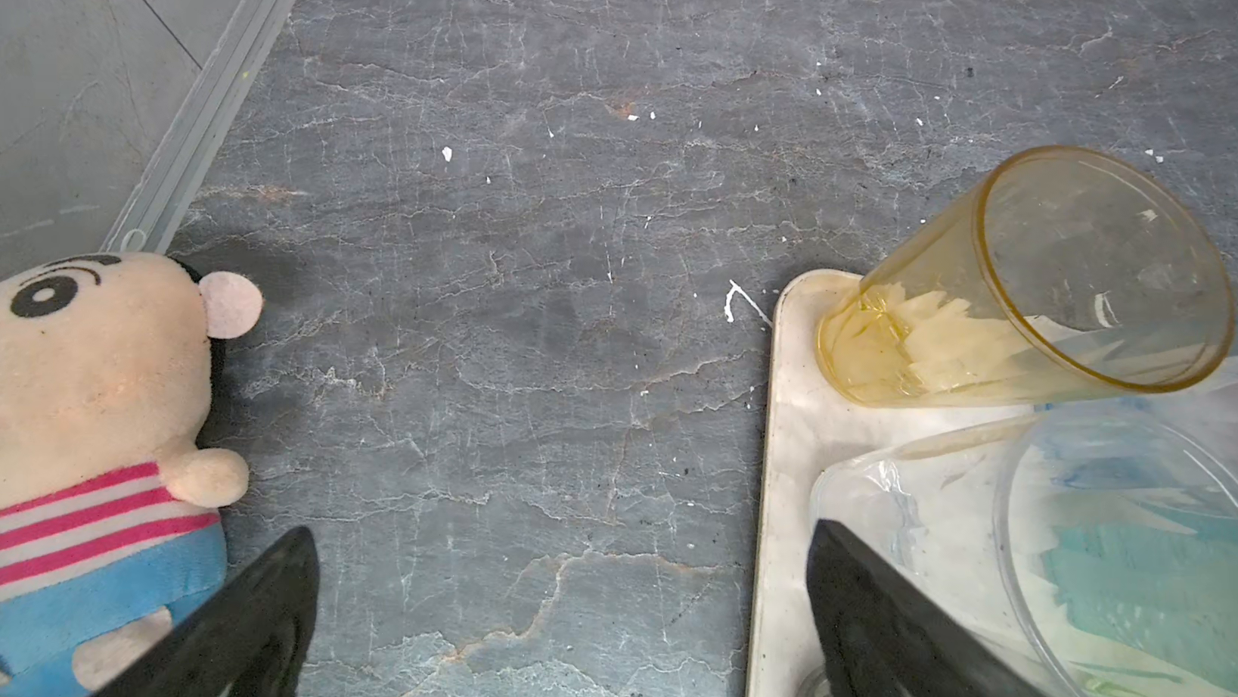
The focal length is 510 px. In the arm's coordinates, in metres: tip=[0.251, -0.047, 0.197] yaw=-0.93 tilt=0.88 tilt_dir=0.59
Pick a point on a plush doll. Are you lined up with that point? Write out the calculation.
Plush doll: pixel (54, 407)
Going straight down, the gripper lands at: (548, 528)
Gap right in the image ~ -0.194 m
Gap up in the image ~ 0.044 m
Image right, in the arm's axes = (cos(yaw), sin(yaw)) = (cos(-0.93), sin(-0.93)) = (0.598, -0.802)
Image up, in the arm's axes = (-sin(yaw), cos(yaw)) = (0.802, 0.598)
Move = gap right * image right + gap up * image up = -0.194 * (0.598, -0.802) + 0.044 * (0.802, 0.598) = (-0.081, 0.182) m
New position = tip + move = (0.251, -0.047) + (-0.081, 0.182) = (0.170, 0.135) m
Distance to move = sqrt((-0.081)**2 + 0.182**2) = 0.199 m
Lined up (within 0.02 m)? 0.199 >= 0.02, so no
